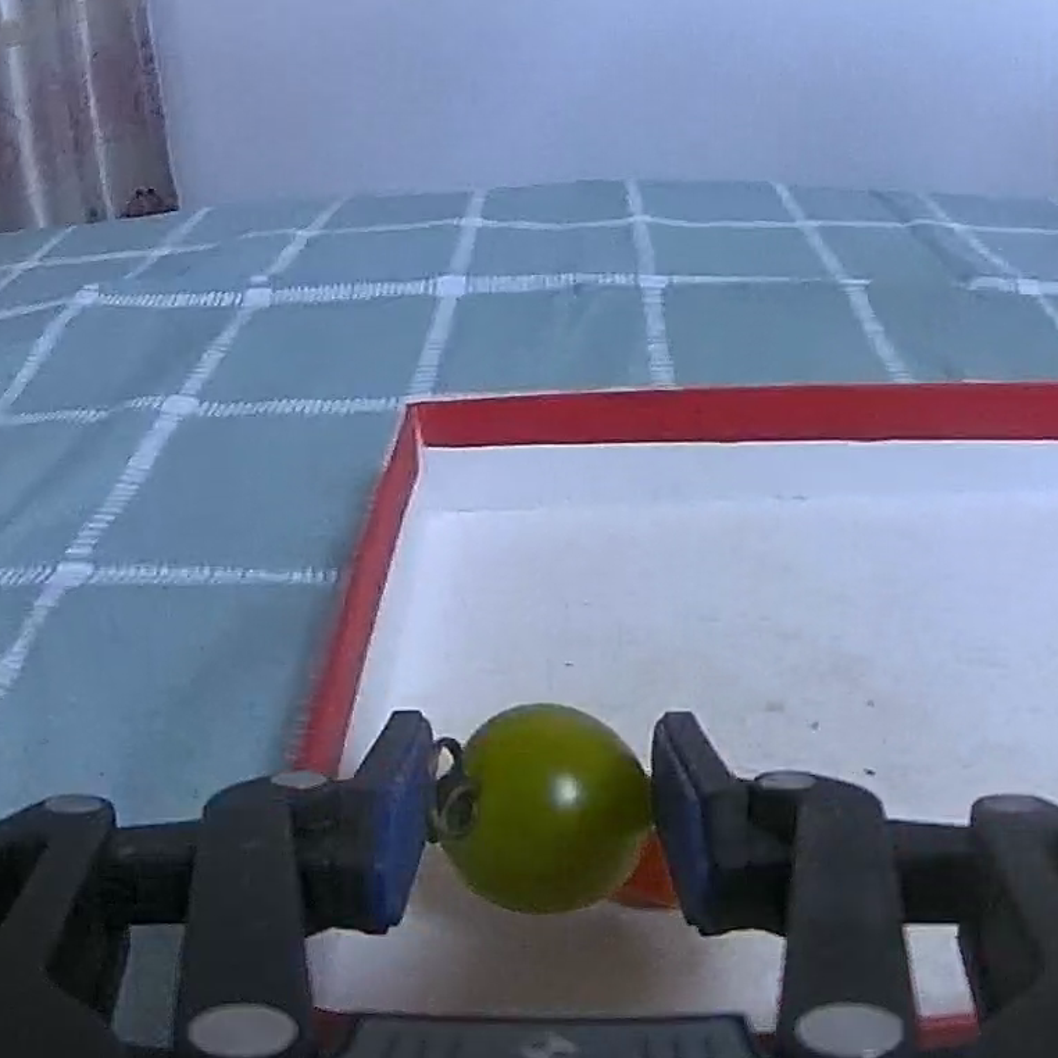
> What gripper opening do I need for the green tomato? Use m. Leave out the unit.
0.029
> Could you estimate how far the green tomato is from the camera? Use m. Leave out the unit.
0.138
